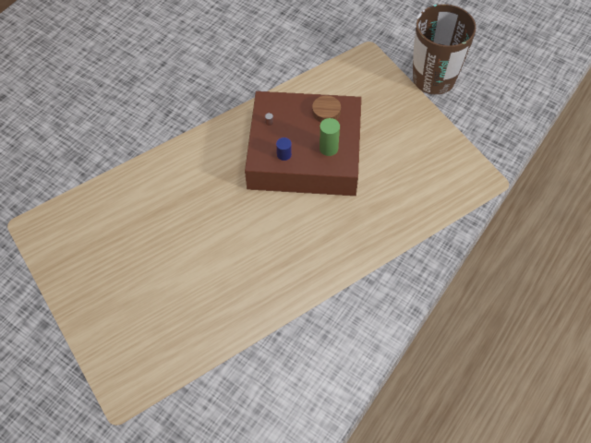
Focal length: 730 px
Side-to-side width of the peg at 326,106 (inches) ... 1.0 inches
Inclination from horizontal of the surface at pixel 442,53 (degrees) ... 88 deg
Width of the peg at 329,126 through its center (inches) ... 0.6 inches
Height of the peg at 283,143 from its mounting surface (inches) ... 0.6 inches
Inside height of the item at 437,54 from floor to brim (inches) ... 2.6 inches
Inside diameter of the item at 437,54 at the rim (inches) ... 2.0 inches
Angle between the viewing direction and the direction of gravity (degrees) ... 31 deg
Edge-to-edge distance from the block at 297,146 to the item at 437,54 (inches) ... 2.5 inches
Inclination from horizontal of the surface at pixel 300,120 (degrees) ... 0 deg
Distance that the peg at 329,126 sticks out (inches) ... 1.2 inches
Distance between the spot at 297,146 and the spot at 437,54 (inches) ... 5.9 inches
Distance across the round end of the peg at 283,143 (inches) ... 0.5 inches
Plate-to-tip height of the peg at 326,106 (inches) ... 0.3 inches
